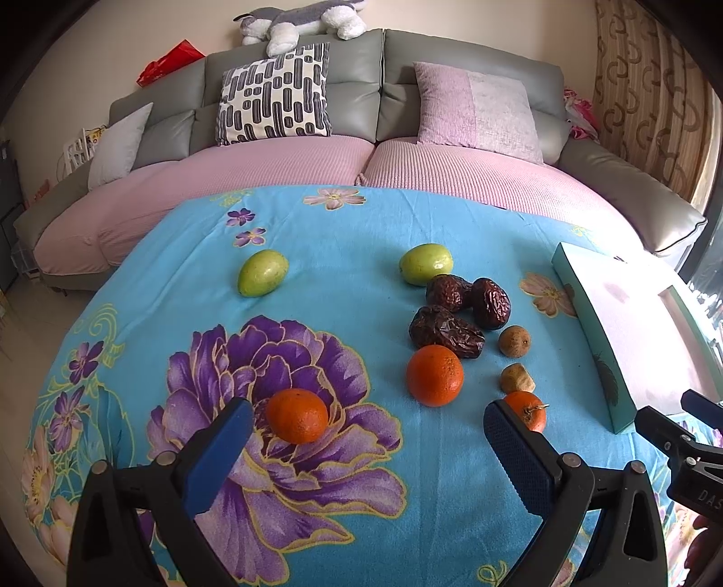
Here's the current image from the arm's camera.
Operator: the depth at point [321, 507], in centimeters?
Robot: ~12 centimeters
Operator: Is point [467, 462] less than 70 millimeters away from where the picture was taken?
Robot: No
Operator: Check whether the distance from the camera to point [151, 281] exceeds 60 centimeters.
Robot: No
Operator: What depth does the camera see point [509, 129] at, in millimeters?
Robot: ~593 millimeters
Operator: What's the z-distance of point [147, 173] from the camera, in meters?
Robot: ~0.65 meters
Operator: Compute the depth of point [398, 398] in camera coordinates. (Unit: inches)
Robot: ~7 inches
